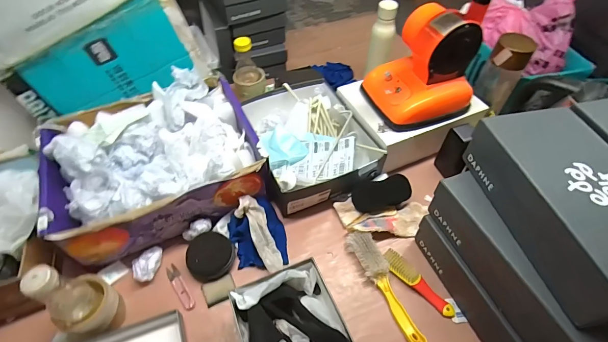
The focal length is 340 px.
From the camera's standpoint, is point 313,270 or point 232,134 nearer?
point 313,270

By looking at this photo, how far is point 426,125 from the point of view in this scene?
760 millimetres

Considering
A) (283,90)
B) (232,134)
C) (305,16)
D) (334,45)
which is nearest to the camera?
(232,134)

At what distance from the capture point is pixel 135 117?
760 mm

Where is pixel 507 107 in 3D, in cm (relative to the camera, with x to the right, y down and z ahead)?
(51.4, -15.9, 85.0)

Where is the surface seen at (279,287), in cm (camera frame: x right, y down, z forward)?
(-4.3, 20.4, 59.0)

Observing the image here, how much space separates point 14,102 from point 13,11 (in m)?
0.20

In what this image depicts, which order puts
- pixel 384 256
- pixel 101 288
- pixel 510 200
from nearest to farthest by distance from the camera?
1. pixel 510 200
2. pixel 101 288
3. pixel 384 256

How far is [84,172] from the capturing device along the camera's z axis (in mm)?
621

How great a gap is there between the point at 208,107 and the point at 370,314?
55.0 centimetres

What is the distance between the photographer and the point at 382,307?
62.0 centimetres

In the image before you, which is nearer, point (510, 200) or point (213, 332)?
point (510, 200)

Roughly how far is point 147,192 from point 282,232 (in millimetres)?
274

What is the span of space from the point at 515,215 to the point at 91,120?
2.750ft

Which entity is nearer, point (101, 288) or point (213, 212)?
point (101, 288)

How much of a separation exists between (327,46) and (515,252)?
2.974 feet

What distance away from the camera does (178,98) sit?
2.386 ft

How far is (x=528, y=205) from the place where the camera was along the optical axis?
466 millimetres

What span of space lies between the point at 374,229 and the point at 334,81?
49.2 centimetres

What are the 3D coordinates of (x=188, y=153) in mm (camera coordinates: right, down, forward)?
(-239, -37, 700)

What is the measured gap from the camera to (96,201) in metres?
0.64

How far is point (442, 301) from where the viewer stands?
624 millimetres

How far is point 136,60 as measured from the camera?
0.73 m
